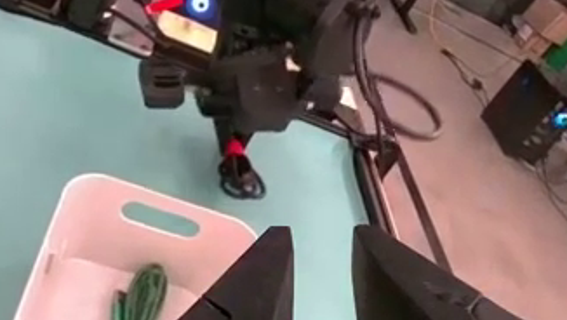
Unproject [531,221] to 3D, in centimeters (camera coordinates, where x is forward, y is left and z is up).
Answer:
(291.0, -127.7, -31.8)

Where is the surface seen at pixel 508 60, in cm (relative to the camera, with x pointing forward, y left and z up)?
(491.6, -195.9, 87.0)

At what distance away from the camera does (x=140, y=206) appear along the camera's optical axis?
43.8 centimetres

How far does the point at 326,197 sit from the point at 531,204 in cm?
276.3

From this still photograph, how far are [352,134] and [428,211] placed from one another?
6.220 ft

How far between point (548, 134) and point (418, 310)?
3.664 m

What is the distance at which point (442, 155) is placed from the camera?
3.013 meters

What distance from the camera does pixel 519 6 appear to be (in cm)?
528.0

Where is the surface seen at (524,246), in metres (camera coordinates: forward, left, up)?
(2.694, -1.149, -0.410)

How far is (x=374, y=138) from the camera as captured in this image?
0.726m

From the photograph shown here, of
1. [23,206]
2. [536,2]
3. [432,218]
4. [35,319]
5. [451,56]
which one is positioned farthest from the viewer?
[536,2]

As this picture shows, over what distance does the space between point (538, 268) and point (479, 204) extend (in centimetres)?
40.2

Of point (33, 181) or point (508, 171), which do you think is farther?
point (508, 171)

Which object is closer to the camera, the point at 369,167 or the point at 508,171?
the point at 369,167

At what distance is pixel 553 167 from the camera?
359.0cm

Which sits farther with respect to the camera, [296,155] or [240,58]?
[296,155]

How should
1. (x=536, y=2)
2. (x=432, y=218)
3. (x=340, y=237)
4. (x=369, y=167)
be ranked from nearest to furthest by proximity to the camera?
(x=340, y=237), (x=369, y=167), (x=432, y=218), (x=536, y=2)

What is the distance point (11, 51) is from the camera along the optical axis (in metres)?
0.549

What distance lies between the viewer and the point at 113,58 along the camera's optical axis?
61.9cm

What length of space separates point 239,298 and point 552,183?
3727 millimetres

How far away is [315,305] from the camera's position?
494mm

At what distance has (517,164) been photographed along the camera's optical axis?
337.6 centimetres

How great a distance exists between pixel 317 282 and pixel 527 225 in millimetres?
2653
